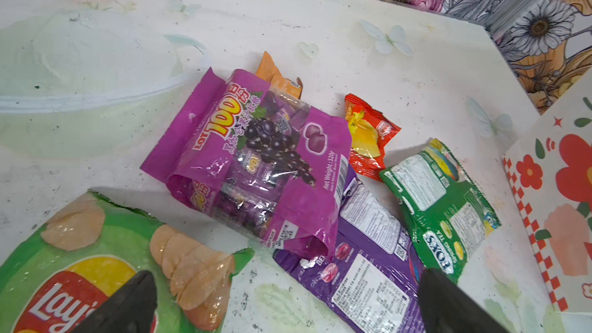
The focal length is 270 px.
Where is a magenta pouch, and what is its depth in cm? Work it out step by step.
Position in the image: (249, 155)
Opposite edges: (175, 118), (340, 199)
Size in the image = sqrt((340 - 175)^2 + (199 - 118)^2) = 184 px
Physical size ≈ 16.9 cm
Distance from the camera = focal length * physical size / size in the image = 270 * 16.9 / 184 = 24.8 cm
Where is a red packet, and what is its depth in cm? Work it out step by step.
Position in the image: (372, 130)
Opposite edges: (352, 166), (374, 109)
Size in the image = sqrt((374 - 352)^2 + (166 - 109)^2) = 61 px
Physical size ≈ 7.9 cm
Distance from the camera = focal length * physical size / size in the image = 270 * 7.9 / 61 = 35.0 cm
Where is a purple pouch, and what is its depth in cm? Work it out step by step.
Position in the image: (364, 281)
Opposite edges: (347, 323), (414, 249)
Size in the image = sqrt((414 - 347)^2 + (323 - 249)^2) = 100 px
Physical size ≈ 9.8 cm
Distance from the camera = focal length * physical size / size in the image = 270 * 9.8 / 100 = 26.5 cm
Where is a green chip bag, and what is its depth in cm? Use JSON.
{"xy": [450, 217], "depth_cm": 31.7}
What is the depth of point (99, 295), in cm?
17.7
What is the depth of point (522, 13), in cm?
68.7
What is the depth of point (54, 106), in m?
0.269
